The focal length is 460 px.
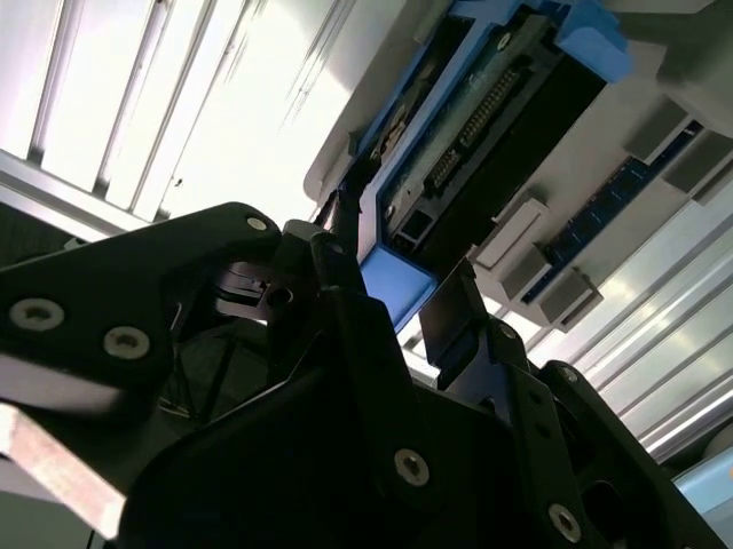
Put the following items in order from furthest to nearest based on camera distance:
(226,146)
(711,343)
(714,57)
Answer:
(711,343), (226,146), (714,57)

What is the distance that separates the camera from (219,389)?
123.7cm

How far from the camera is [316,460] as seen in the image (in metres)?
0.067

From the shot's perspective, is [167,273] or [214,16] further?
[214,16]

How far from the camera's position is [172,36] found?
24.3cm

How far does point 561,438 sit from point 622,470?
2.0 centimetres

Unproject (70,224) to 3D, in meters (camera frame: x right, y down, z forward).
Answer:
(-0.193, -0.031, 0.296)

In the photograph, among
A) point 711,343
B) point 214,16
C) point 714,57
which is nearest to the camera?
point 714,57

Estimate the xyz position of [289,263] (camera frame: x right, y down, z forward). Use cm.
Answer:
(-1.8, -0.2, 10.6)

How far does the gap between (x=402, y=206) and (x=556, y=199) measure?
0.188 meters

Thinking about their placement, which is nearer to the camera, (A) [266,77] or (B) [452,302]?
(B) [452,302]

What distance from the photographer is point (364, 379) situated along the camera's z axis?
0.244 ft

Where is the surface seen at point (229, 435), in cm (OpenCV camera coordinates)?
(-1.9, 2.3, 6.4)

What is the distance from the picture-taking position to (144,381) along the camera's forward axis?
6.1 centimetres

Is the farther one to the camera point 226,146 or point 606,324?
point 606,324

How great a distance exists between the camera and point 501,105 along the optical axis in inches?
4.44

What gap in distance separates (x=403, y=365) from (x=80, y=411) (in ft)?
0.164

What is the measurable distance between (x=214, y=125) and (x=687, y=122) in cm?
26.0

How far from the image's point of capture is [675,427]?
0.399 metres

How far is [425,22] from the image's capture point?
229 millimetres

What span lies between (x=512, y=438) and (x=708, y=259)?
31.8 centimetres

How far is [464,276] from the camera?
142 mm

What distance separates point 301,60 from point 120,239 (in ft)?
0.659
